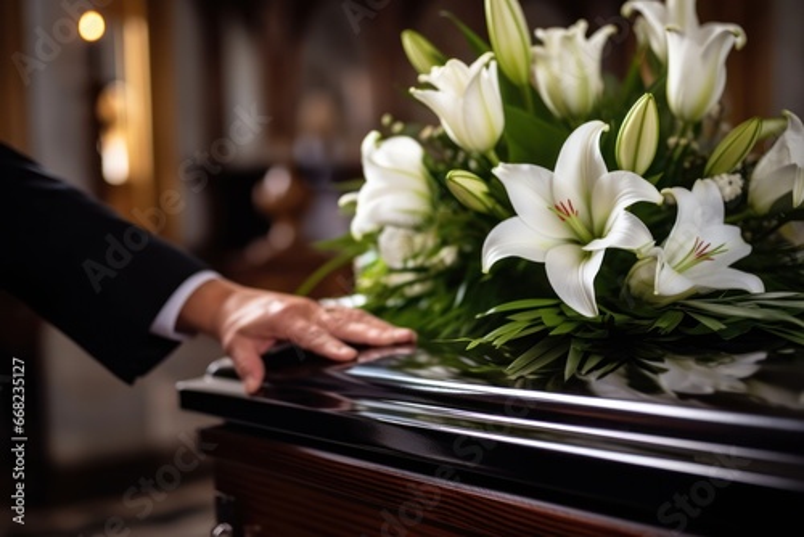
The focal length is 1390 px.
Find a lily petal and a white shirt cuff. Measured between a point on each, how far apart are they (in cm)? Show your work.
Lily petal: pixel (579, 168), depth ~ 105.9 cm
White shirt cuff: pixel (177, 304), depth ~ 133.8 cm
Gap in the image plane ~ 36.9 cm
Depth gap = 133.8 - 105.9 = 27.9 cm
Distance = sqrt(gap in the image plane**2 + depth gap**2) = sqrt(36.9**2 + 27.9**2) = 46.3 cm
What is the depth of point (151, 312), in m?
1.33
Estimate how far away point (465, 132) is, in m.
1.17
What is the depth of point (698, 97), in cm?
117.7
